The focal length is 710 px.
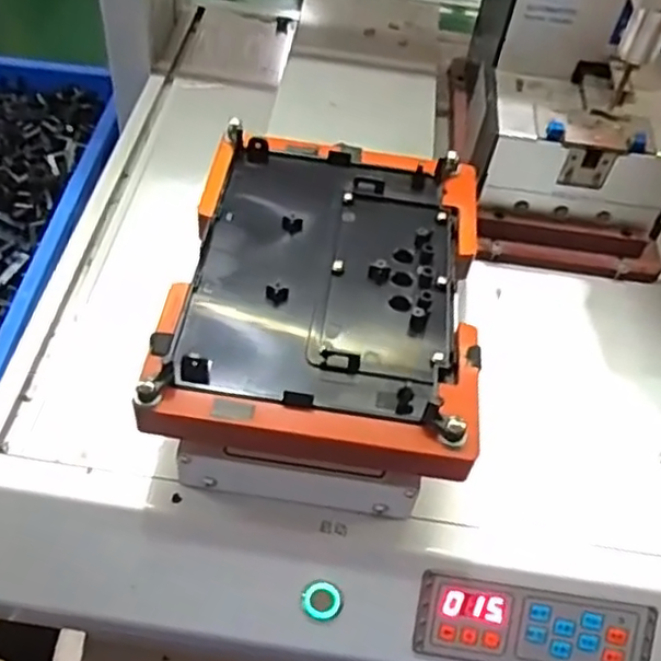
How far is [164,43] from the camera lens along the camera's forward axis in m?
0.65

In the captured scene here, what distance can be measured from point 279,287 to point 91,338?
5.40 inches

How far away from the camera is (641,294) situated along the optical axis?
1.623 ft

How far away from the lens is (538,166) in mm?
474

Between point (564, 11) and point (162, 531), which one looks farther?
point (564, 11)

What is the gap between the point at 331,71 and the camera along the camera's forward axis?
579 mm

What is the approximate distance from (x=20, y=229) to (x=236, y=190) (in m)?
0.30

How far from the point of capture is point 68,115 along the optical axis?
0.72 metres

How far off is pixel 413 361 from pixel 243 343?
3.32 inches

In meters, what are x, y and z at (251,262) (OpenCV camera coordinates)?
(-0.043, -0.034, 0.383)

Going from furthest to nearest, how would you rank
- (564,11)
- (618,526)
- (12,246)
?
(12,246) > (564,11) > (618,526)

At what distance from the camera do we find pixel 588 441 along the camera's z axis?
41.1 centimetres

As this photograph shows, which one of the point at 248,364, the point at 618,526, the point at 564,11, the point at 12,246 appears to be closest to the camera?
the point at 248,364

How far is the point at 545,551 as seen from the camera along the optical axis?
1.195ft

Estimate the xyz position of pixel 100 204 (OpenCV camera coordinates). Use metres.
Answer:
(-0.164, -0.086, 0.503)

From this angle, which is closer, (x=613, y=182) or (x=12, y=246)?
(x=613, y=182)

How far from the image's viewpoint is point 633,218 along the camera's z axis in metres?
0.50

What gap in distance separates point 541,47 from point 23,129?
482 millimetres

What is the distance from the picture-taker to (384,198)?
1.430 feet

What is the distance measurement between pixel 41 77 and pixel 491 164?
542mm

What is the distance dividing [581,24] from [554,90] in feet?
0.13

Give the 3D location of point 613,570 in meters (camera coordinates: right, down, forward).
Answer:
(0.144, 0.125, 0.361)

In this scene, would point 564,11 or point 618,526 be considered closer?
point 618,526
